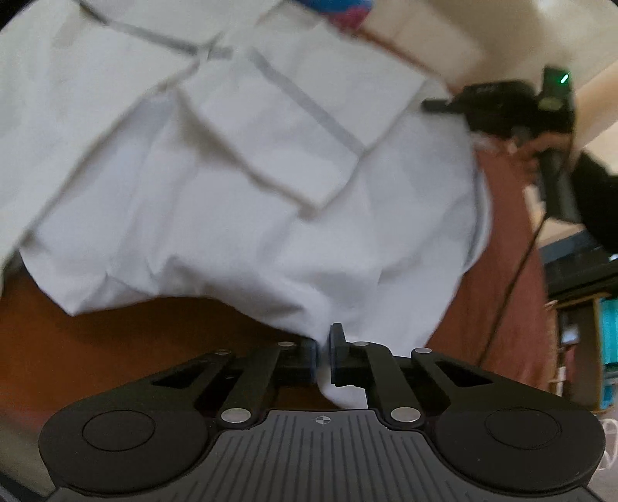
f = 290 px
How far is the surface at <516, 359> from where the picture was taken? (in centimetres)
33.8cm.
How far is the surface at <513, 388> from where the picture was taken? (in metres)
0.065m.
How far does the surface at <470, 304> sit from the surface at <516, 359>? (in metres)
0.149m.
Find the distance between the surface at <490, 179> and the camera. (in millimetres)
451mm.
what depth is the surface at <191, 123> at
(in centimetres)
16.3cm.
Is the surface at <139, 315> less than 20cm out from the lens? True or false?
True.
